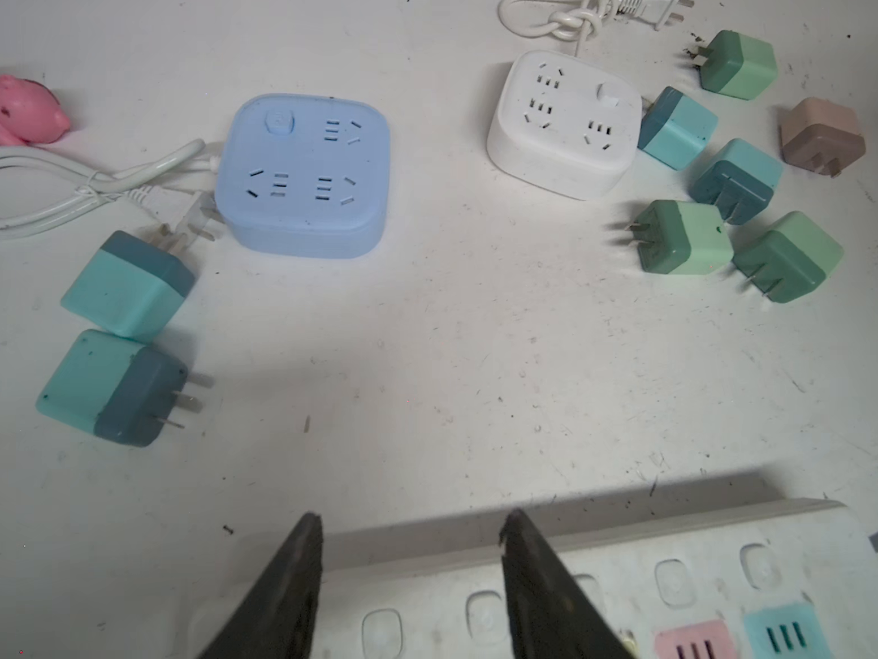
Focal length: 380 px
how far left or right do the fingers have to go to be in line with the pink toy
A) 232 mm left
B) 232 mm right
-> A) 232 mm left
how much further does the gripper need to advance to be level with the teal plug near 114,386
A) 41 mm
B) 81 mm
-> B) 81 mm
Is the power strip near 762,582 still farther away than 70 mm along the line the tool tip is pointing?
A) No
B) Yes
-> A) No
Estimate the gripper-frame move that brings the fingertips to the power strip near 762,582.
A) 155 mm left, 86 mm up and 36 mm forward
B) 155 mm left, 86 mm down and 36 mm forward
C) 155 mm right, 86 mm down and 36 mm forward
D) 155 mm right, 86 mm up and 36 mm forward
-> C) 155 mm right, 86 mm down and 36 mm forward
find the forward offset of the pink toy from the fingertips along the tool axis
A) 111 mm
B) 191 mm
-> B) 191 mm
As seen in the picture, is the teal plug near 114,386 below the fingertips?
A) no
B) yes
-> A) no
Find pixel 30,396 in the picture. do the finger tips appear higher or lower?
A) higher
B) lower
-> B) lower
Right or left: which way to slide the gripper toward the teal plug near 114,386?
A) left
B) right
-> A) left
